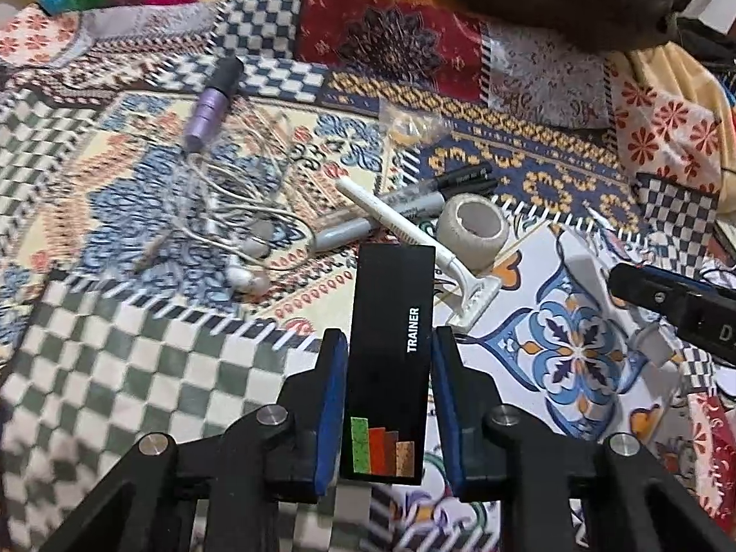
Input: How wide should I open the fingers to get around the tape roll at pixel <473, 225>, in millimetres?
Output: Best guess: 39 millimetres.
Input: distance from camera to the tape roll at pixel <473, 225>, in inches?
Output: Roughly 8.7 inches from the viewpoint.
